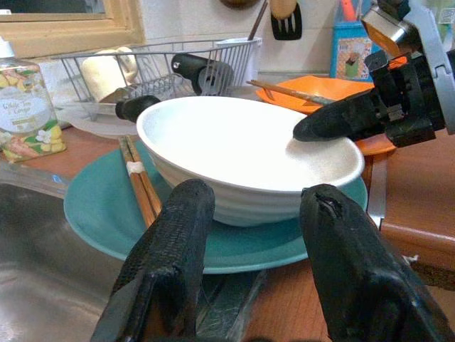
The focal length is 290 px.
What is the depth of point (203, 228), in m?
0.082
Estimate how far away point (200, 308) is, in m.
0.170
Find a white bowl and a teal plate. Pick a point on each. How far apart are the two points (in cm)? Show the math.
White bowl: pixel (232, 142), depth ≈ 29.3 cm
Teal plate: pixel (102, 210), depth ≈ 20.7 cm
Offset in the image plane ≈ 11.1 cm
Depth offset = 29.3 - 20.7 = 8.6 cm
Distance = sqrt(offset in the image plane^2 + depth offset^2) = sqrt(11.1^2 + 8.6^2) = 14.0 cm
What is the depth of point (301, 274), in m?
0.193
